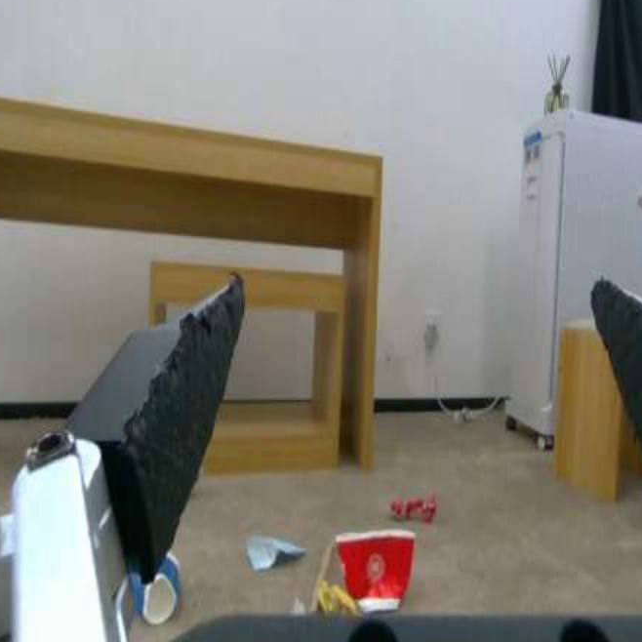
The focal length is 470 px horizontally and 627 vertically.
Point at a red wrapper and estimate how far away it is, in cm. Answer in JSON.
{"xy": [377, 558], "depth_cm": 92.1}
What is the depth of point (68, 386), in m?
1.82
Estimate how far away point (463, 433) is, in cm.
201.0
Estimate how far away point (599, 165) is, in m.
1.88
